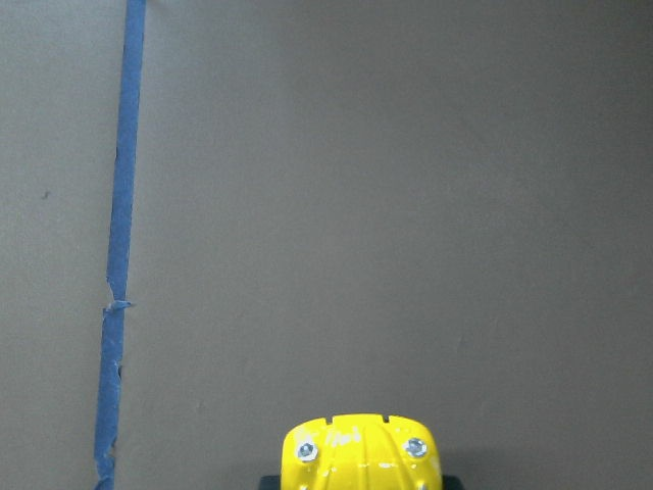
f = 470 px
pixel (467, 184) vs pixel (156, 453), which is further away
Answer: pixel (467, 184)
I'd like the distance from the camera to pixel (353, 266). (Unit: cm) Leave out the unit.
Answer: 23.5
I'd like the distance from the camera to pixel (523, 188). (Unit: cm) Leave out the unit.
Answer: 24.7
